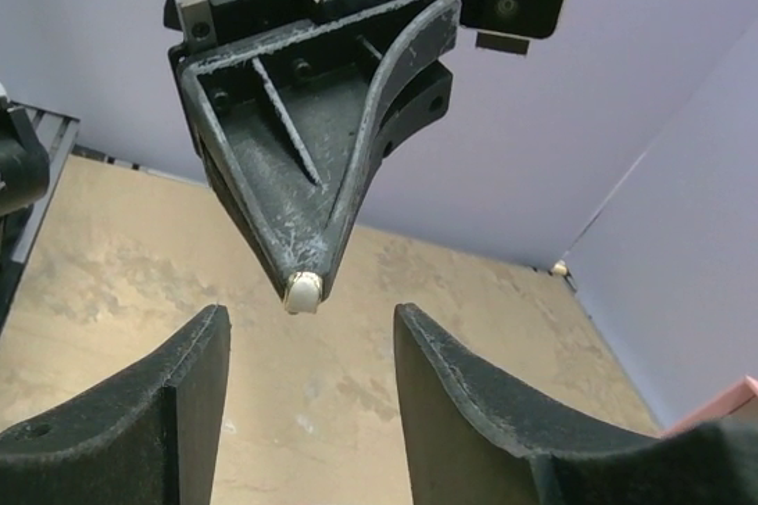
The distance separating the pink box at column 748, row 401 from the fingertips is 12.1in.
